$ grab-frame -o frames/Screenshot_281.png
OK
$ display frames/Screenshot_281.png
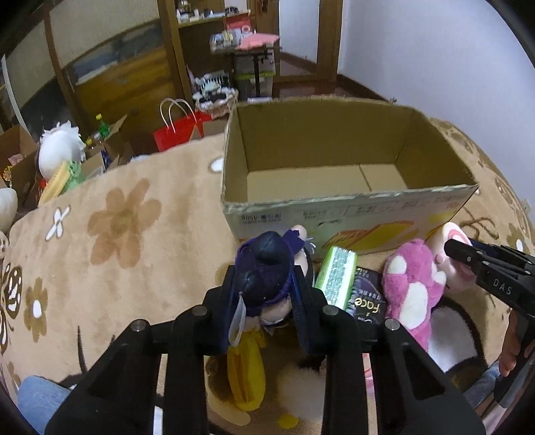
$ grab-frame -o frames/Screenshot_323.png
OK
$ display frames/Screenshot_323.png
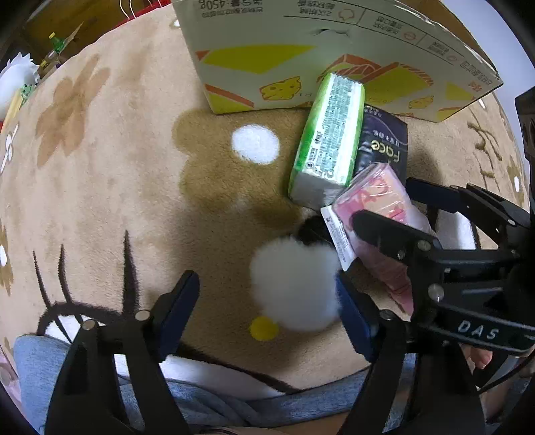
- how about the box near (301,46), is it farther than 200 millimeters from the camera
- no
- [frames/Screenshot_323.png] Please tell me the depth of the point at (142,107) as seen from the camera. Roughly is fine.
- 135 millimeters
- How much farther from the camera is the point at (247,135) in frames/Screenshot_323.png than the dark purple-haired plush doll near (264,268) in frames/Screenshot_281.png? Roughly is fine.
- 41 millimeters
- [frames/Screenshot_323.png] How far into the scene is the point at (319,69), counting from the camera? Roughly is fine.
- 96 millimeters
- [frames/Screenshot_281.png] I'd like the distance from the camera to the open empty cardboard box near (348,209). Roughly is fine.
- 127 millimeters
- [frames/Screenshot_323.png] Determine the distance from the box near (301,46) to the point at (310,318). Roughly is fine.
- 169 millimeters
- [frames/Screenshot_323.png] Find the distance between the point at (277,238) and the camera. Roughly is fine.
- 137 millimeters
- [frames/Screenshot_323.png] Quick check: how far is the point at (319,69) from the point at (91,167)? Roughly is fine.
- 192 millimeters
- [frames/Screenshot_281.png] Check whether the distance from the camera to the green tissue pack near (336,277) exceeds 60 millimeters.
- yes
